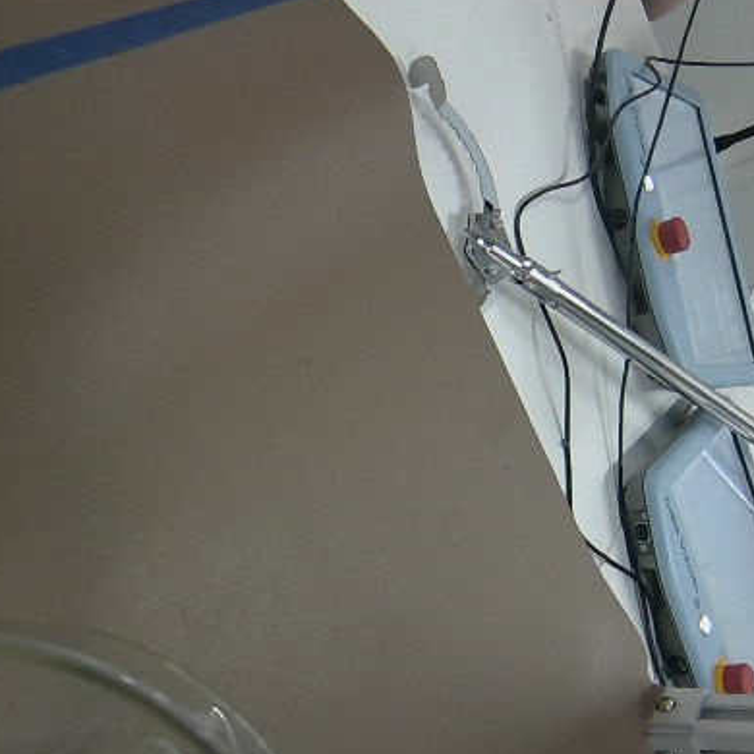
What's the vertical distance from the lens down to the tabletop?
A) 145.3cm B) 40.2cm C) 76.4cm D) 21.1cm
D

